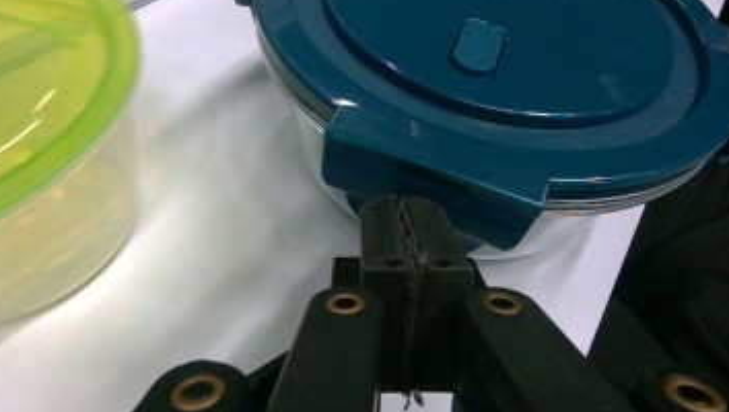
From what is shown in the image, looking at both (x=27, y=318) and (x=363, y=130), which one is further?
(x=27, y=318)

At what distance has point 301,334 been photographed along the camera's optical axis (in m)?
0.064

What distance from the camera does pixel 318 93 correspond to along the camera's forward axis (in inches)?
3.90

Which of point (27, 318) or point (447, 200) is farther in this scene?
point (27, 318)

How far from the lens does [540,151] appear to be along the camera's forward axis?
97mm

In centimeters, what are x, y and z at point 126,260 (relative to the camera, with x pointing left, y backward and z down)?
(8.0, -14.7, 1.8)

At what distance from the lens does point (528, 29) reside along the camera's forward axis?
0.124 metres

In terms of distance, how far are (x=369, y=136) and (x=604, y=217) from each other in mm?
136

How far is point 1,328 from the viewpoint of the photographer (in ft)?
0.424

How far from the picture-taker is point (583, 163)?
95 millimetres

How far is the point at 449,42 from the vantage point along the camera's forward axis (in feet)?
0.374

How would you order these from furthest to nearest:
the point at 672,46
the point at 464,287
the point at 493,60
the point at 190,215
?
1. the point at 190,215
2. the point at 672,46
3. the point at 493,60
4. the point at 464,287

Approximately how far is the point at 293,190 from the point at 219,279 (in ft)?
0.147

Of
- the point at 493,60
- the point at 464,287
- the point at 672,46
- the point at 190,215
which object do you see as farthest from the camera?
the point at 190,215

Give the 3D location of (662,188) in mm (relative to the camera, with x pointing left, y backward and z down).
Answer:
(-65, -99, -4)

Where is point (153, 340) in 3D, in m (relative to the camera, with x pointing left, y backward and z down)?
(0.064, -0.133, 0.041)

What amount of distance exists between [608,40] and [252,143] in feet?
0.426

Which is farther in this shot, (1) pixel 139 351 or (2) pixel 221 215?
(2) pixel 221 215

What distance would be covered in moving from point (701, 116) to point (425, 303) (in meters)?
0.085

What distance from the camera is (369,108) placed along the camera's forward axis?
0.323 feet

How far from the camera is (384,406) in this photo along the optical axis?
13.1 cm

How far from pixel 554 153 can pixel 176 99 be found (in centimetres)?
16.0

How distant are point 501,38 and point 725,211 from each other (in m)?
0.240
